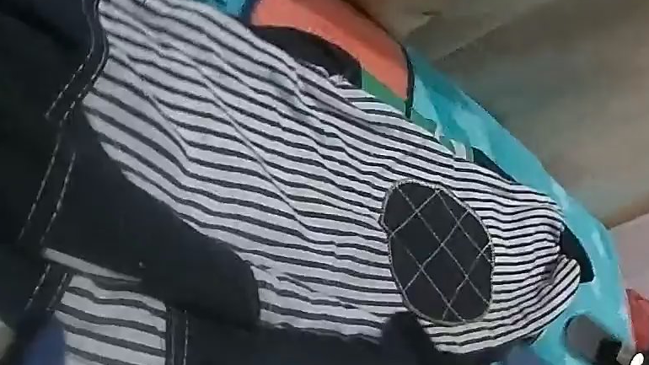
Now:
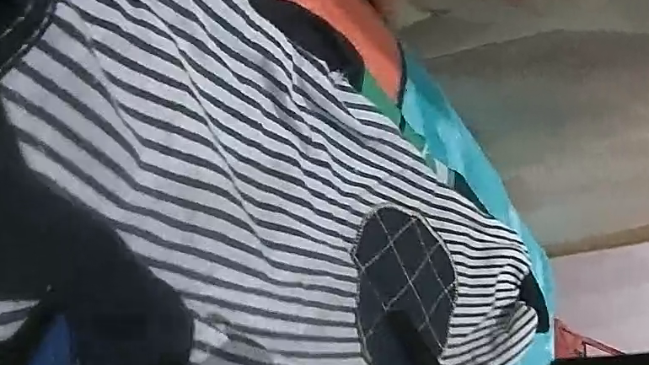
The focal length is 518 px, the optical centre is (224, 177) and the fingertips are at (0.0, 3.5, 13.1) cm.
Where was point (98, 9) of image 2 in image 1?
[138, 52]
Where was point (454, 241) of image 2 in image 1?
[482, 208]
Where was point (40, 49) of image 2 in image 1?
[103, 78]
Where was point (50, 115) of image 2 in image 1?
[119, 123]
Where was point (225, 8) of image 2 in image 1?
[234, 40]
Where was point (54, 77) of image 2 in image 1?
[118, 96]
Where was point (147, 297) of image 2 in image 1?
[208, 252]
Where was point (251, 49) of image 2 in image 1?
[260, 67]
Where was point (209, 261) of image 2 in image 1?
[253, 225]
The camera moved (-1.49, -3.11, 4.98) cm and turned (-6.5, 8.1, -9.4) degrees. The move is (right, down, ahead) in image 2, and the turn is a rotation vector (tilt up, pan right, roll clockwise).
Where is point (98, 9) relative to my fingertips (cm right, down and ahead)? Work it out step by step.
In image 1: (138, 52)
Lens distortion: too large to triangulate
Depth ≈ 13.7 cm
Right of the camera ≈ -3.5 cm
Down from the camera ≈ -4.7 cm
From the fingertips = (right, down, depth) − fingertips = (-3.5, -4.7, 13.7) − (0.0, 3.5, 13.1) = (-3.5, -8.2, 0.6) cm
If I closed now, would that point be between the fingertips? no
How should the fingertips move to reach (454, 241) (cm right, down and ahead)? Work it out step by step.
In image 1: (482, 208)
Lens distortion: too large to triangulate
Depth ≈ 28.1 cm
Right of the camera ≈ 13.5 cm
Down from the camera ≈ 3.8 cm
From the fingertips = (right, down, depth) − fingertips = (13.5, 3.8, 28.1) − (0.0, 3.5, 13.1) = (13.5, 0.3, 15.0) cm
If I closed now, would that point be between the fingertips? no
